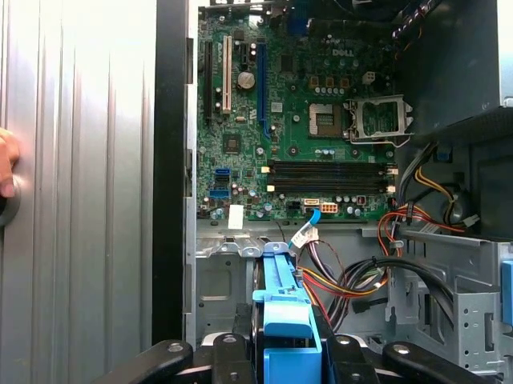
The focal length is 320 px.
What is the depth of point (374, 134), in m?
0.370
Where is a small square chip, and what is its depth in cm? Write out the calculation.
Position in the image: (232, 144)
Endpoints: (232, 134), (232, 154)
Span in the image = 154 − 134 = 20 px
Physical span ≈ 2.3 cm
Depth = focal length × physical span ÷ span in the image = 320 × 2.3 ÷ 20 = 36.8 cm
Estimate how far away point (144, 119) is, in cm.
37.5
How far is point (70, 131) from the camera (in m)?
0.367
